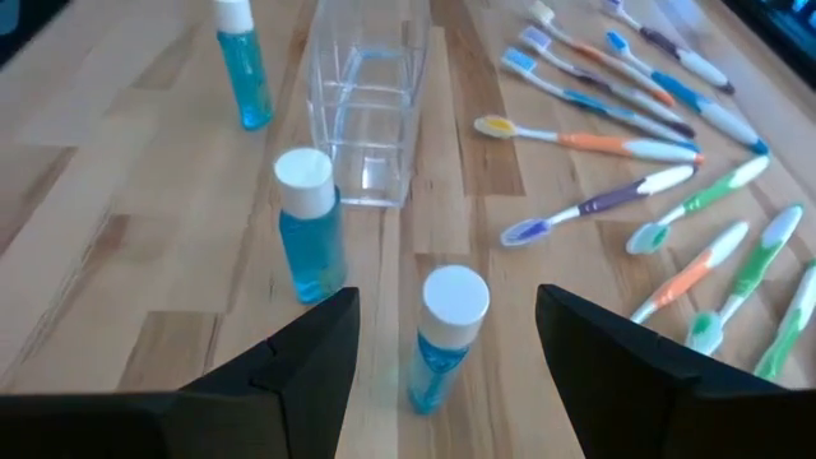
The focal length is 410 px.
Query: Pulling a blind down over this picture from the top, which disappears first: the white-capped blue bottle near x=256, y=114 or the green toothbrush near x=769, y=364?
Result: The white-capped blue bottle.
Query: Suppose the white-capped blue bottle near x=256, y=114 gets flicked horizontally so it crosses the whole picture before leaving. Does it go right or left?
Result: Right.
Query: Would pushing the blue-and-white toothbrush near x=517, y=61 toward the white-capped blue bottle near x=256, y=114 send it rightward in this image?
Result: No.
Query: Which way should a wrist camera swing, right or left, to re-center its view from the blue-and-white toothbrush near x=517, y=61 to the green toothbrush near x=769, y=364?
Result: Right.
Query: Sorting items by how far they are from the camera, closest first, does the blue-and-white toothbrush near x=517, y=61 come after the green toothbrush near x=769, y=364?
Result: Yes.
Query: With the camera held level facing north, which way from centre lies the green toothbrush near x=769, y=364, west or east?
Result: East.
